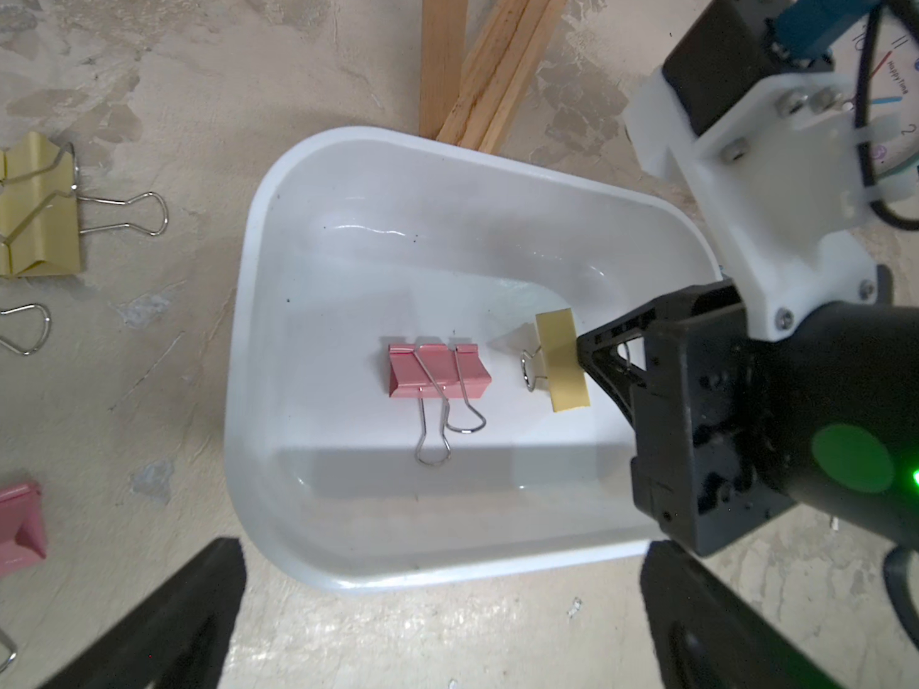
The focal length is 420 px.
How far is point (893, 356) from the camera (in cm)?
9.6
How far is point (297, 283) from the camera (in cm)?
20.9
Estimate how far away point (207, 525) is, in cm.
18.0
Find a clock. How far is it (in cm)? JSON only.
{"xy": [910, 93], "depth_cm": 29.7}
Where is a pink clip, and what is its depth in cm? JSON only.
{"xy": [407, 379], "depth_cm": 20.7}
